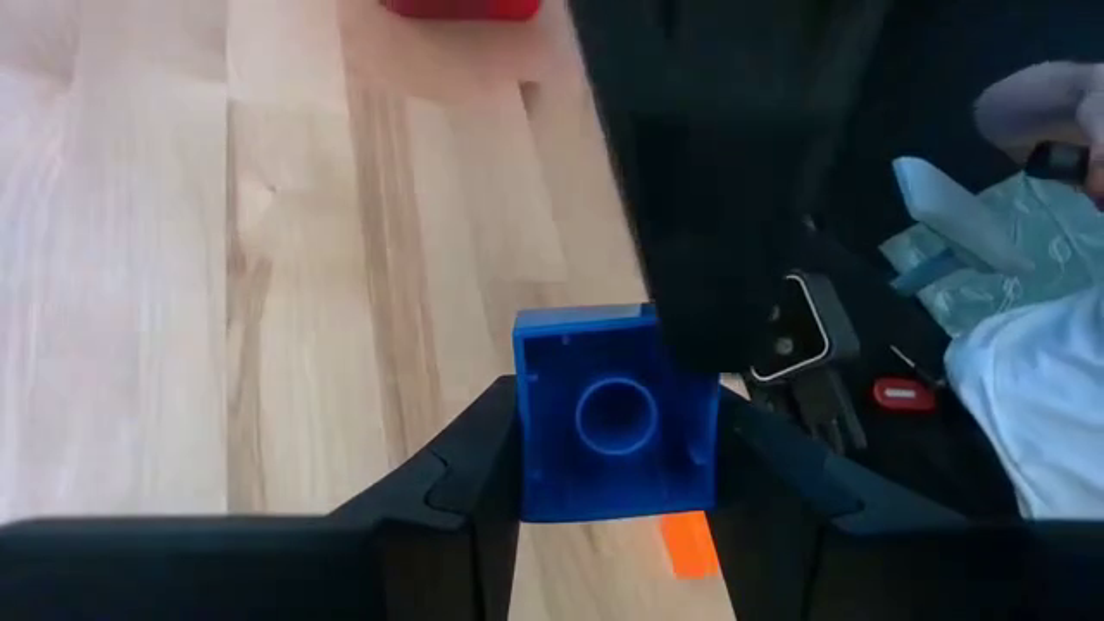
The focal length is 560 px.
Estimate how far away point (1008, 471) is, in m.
0.669
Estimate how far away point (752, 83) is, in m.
0.063
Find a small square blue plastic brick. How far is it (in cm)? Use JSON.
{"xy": [616, 414], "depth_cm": 8.9}
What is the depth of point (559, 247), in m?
0.271
